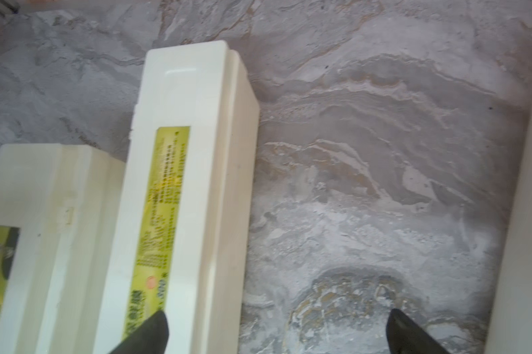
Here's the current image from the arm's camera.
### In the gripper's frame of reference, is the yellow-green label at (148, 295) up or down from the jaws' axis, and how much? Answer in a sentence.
You'd move 3.8 cm down.

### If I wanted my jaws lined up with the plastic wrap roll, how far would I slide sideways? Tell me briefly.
Approximately 19.2 cm right.

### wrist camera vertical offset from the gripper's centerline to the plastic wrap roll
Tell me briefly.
8.9 cm down in the tool frame.

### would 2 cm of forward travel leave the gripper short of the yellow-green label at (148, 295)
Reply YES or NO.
YES

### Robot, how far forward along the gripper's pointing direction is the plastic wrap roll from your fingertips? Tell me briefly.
4.7 cm in the pointing direction.

